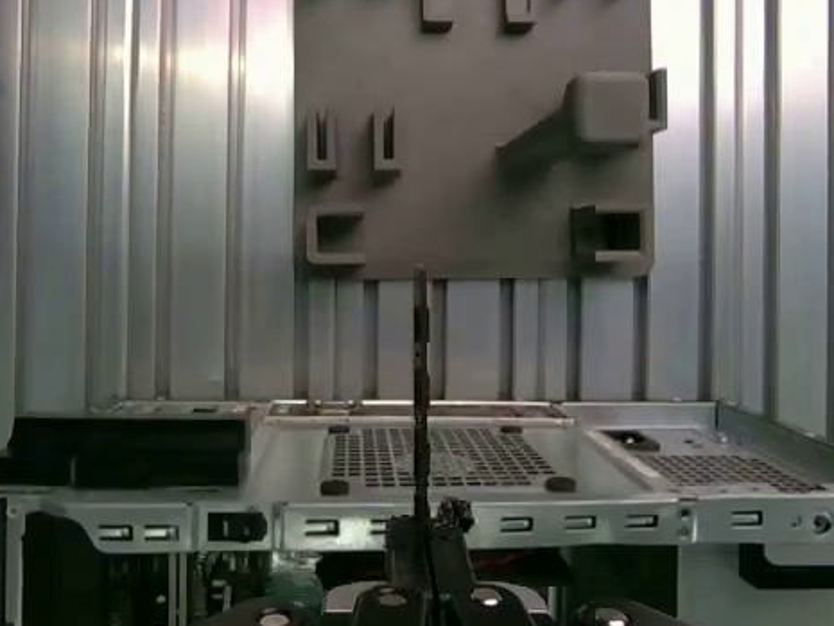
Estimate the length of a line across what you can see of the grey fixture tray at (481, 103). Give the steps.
Actual size: about 20.0 cm
Opposite edges: (297, 89), (665, 86)
Size in pixels = sqrt((665 - 297)^2 + (89 - 86)^2) = 368 px
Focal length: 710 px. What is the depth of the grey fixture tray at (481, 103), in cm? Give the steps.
Distance = focal length * actual size / size in pixels = 710 * 20.0 / 368 = 38.6 cm
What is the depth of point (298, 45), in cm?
40.5
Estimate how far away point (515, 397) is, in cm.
41.4
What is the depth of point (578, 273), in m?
0.410
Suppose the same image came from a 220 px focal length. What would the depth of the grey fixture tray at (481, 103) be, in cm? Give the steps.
Distance = focal length * actual size / size in pixels = 220 * 20.0 / 368 = 12.0 cm
